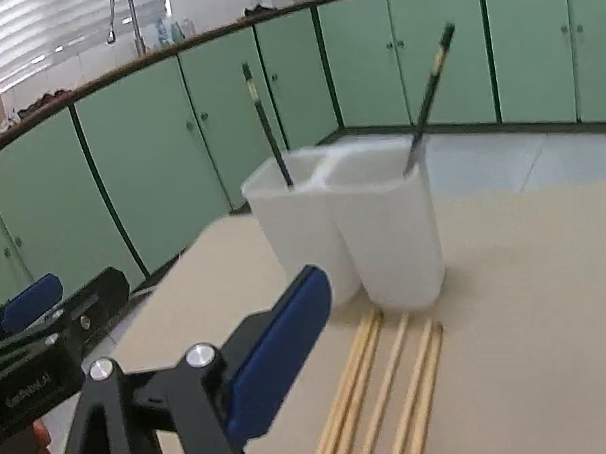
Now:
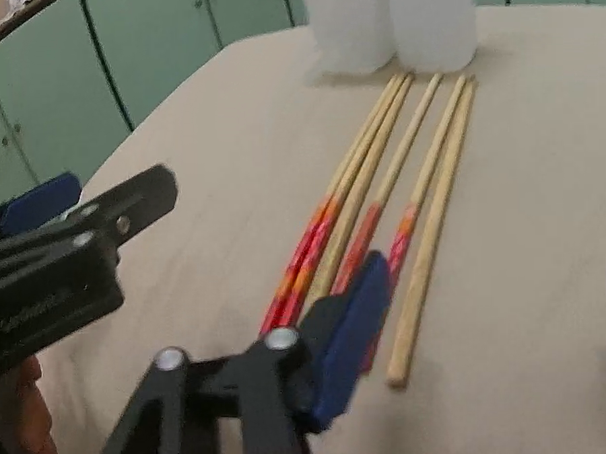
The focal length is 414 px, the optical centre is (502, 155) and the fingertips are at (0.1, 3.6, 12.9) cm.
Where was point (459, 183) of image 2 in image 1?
out of view
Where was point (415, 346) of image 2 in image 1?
out of view
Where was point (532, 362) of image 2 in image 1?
out of view
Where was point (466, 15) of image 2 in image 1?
[425, 257]
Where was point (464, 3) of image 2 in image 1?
[422, 246]
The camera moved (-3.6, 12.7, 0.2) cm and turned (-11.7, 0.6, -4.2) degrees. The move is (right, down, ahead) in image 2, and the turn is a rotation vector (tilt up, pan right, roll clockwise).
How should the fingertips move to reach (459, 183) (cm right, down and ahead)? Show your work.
Match in image 1: out of view, so can't triangulate
Estimated depth ≈ 22.7 cm
Right of the camera = (x - centre x) * depth / focal length = (459 - 502) * 22.7 / 414 = -2.4 cm
Down from the camera = (y - centre y) * depth / focal length = (183 - 155) * 22.7 / 414 = 1.5 cm
From the fingertips = (right, down, depth) - fingertips = (-2.4, 1.5, 22.7) - (0.1, 3.6, 12.9) = (-2.5, -2.1, 9.8) cm
Is that point where the fingertips would close? no
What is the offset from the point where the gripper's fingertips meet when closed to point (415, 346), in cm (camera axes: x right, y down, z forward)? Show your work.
Match in image 1: out of view, so can't triangulate
Estimated depth ≈ 14.9 cm
Right of the camera ≈ -3.4 cm
Down from the camera ≈ 7.6 cm
From the fingertips = (right, down, depth) - fingertips = (-3.4, 7.6, 14.9) - (0.1, 3.6, 12.9) = (-3.5, 4.0, 2.0) cm
Is that point where the fingertips would close? no
